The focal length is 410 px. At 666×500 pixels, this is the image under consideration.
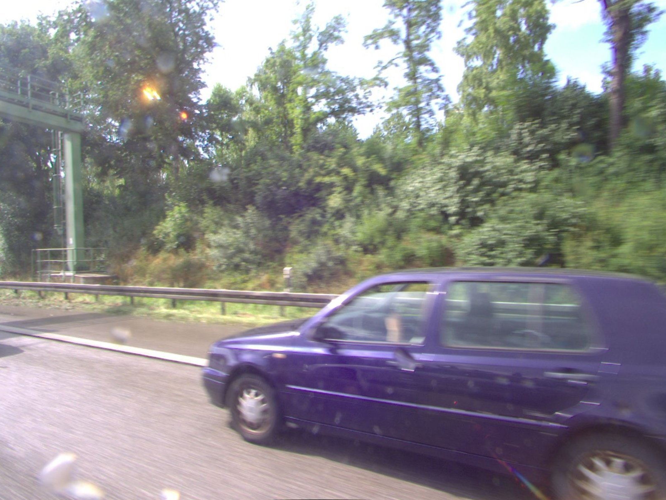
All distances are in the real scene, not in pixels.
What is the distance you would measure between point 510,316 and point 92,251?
22550 millimetres

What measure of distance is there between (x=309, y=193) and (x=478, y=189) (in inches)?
257

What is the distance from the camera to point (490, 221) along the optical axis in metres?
11.2

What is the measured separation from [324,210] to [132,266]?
9001 millimetres

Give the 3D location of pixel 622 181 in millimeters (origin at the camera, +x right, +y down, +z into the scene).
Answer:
(7816, -1789, 11373)

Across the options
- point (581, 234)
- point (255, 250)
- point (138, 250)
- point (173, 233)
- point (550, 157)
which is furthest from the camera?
point (138, 250)

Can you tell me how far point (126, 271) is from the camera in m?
18.1

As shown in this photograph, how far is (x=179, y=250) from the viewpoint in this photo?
18.4 metres

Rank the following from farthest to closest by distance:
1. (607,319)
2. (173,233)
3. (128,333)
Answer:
(173,233), (128,333), (607,319)

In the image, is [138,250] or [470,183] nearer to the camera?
[470,183]

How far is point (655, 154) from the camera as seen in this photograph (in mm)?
11737

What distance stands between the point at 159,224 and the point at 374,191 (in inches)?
441

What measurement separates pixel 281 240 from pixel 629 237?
35.1ft

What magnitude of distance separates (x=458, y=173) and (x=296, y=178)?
7004mm

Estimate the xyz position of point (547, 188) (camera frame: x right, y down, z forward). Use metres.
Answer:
(6.23, -1.72, 12.16)

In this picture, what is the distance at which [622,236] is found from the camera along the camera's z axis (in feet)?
32.7

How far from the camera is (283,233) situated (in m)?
15.7

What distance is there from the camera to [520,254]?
992 centimetres

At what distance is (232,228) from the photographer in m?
15.0

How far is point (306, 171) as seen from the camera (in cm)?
1779

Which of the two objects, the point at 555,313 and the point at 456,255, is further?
the point at 456,255

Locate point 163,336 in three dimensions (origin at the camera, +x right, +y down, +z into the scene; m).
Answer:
(-3.46, 1.68, 8.19)

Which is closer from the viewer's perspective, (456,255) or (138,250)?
(456,255)
